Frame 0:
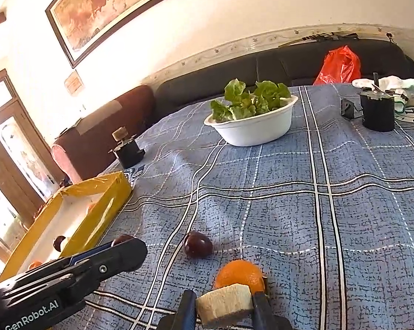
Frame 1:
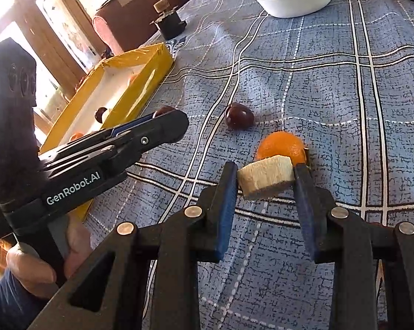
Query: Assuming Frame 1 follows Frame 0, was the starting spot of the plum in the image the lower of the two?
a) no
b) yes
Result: b)
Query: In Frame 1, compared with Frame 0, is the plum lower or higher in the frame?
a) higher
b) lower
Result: a)
